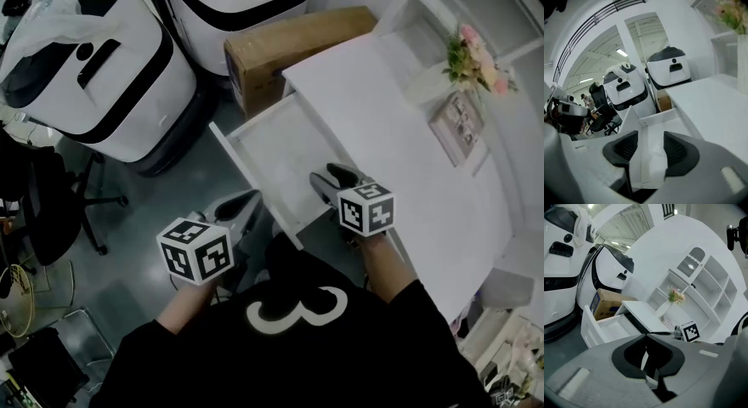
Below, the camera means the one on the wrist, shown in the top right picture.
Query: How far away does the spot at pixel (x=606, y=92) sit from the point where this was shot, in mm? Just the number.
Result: 730
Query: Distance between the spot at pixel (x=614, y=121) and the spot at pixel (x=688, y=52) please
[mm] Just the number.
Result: 2024
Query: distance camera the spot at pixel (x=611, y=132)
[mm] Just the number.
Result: 1164
